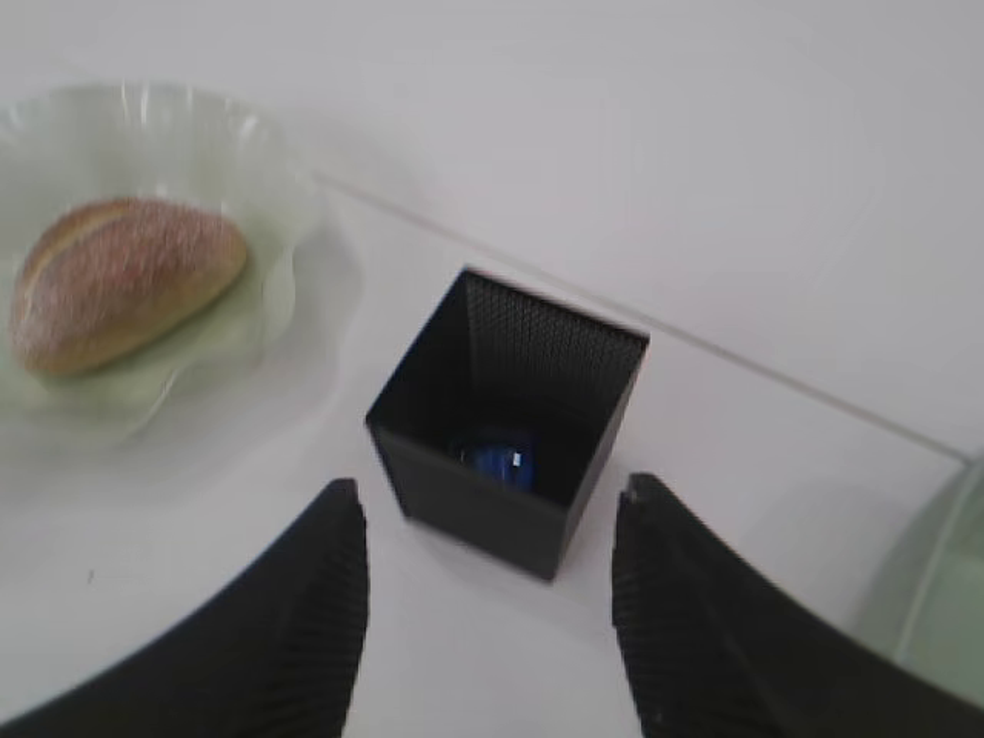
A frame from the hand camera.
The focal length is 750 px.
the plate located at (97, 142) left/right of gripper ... Left
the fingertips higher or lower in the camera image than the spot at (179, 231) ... Lower
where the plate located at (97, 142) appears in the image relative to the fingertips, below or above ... Above
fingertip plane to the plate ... 323 mm
